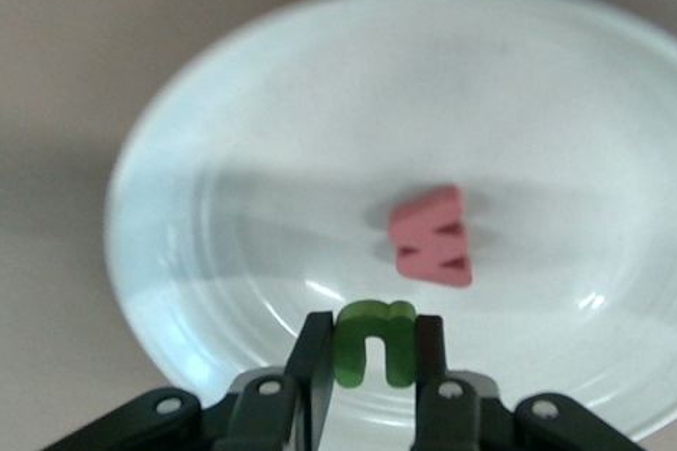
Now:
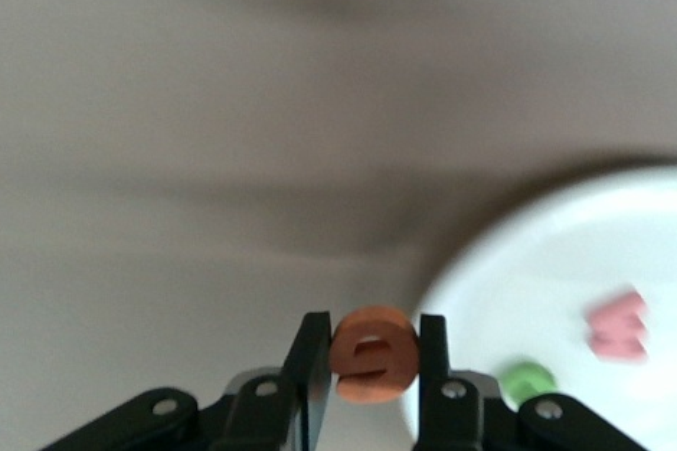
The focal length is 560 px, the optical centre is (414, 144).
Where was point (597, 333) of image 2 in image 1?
[404, 249]
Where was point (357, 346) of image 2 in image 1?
moved
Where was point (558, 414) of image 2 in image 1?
on the gripper
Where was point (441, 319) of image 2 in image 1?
on the gripper
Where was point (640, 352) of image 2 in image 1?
[467, 280]
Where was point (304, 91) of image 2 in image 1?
out of view
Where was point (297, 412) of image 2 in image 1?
on the gripper
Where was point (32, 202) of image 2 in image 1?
out of view
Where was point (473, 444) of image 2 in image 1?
on the gripper
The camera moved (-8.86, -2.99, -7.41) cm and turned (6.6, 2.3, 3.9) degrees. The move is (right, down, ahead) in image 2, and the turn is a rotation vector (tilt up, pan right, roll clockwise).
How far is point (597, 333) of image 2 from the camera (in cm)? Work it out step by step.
Match in image 1: (404, 249)
Lens distortion: small
With the camera's turn undone = (404, 249) rotated by (-6.6, -2.3, -3.9) degrees = (390, 319)
Disparity in x = 390 - 597 = -207 px
Pixels from centre = 390 - 414 = -24 px
Depth = (focal length * move right - pixels from centre * move ahead) / disparity = (560 * (-8.86) - (-24) * (-7.41)) / (-207) = (-4961.6 - 177.84) / (-207) = -5139.44 / (-207) = 24.8 cm
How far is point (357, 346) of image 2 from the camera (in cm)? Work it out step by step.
Match in image 1: it moved, so can't triangulate
Depth by eye ≈ 14.2 cm
